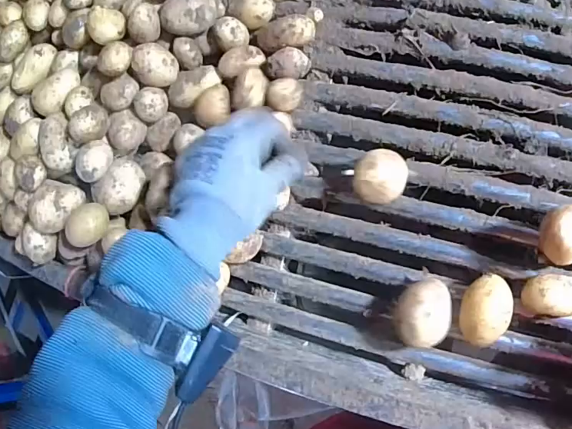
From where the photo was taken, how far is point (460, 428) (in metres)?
0.309

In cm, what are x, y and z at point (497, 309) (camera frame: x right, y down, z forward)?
(15.8, 7.2, 32.6)

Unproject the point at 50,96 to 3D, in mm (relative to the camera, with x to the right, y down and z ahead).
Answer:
(-268, -130, 466)

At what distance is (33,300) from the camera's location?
1.969 metres

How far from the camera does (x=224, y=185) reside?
358 millimetres

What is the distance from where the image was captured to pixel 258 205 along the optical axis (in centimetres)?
38.4

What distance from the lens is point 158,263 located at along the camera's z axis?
328mm

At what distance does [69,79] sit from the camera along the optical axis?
47.1cm

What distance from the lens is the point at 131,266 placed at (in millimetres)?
325

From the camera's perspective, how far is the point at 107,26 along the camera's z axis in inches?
17.26

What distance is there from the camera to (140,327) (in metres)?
0.313

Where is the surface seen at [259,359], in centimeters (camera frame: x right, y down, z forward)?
(-2.5, 11.8, 37.9)
